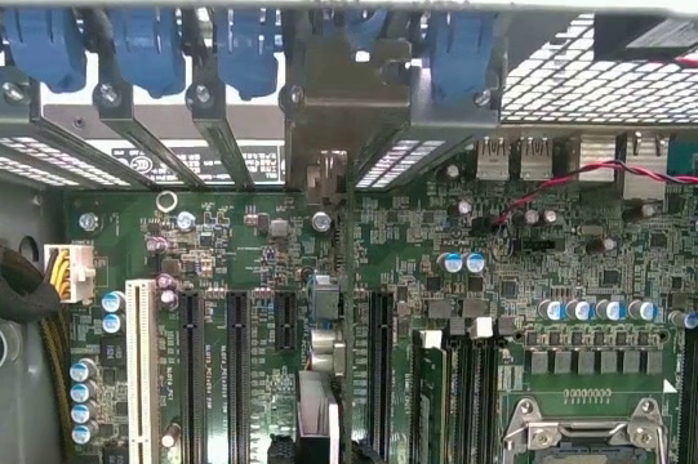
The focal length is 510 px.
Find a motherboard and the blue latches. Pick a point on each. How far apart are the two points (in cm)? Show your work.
Motherboard: at (258, 241), depth ≈ 22.1 cm
Blue latches: at (149, 48), depth ≈ 9.5 cm
Gap in the image plane ≈ 2.5 cm
Depth gap = 22.1 − 9.5 = 12.6 cm
Total distance = √(gap in the image plane² + depth gap²) = √(2.5² + 12.6²) = 12.8 cm
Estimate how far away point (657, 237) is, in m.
0.22
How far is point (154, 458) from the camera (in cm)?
21.6
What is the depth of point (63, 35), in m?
0.10
